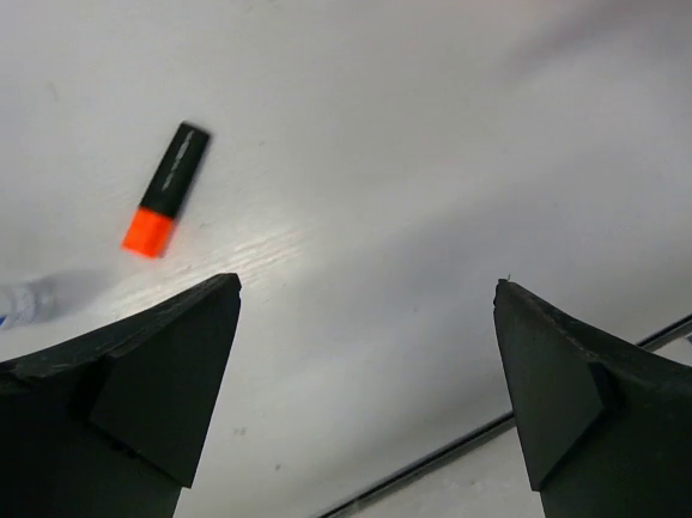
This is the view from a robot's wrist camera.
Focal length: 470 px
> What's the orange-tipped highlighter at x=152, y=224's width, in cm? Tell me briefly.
Width-wise, the orange-tipped highlighter at x=152, y=224 comes in at 2.6 cm.
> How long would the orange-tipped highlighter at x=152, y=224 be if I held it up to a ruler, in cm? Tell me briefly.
The longest visible dimension of the orange-tipped highlighter at x=152, y=224 is 10.1 cm.
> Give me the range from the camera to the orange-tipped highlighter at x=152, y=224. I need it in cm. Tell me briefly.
From where the picture was taken, the orange-tipped highlighter at x=152, y=224 is about 34.2 cm away.
